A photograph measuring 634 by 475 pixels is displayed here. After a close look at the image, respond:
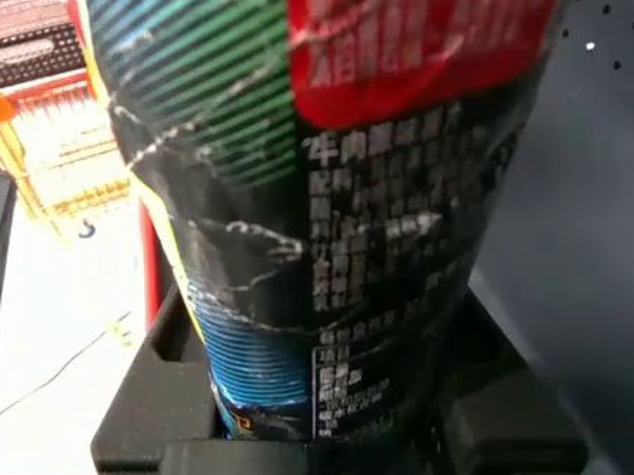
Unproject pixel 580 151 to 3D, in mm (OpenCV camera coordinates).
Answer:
(164, -54, 311)

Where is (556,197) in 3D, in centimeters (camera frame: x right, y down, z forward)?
(13.7, -2.3, 28.5)

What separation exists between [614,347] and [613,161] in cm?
13.2

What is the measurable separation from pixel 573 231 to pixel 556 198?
25mm

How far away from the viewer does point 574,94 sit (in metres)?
0.348

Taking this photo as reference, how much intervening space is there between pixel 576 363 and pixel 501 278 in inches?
1.96

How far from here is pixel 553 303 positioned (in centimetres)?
23.7

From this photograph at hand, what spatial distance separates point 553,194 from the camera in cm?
28.7

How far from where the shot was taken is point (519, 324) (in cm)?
22.8

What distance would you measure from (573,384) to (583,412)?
0.039 ft

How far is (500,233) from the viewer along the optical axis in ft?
0.879

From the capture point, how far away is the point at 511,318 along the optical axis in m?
0.230

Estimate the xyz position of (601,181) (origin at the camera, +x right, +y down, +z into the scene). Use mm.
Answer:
(166, -33, 291)

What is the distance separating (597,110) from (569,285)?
155 mm

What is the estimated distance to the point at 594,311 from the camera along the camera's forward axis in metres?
0.234

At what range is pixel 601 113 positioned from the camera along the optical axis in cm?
33.1

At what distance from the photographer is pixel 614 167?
0.297 m

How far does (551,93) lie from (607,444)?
0.831 feet
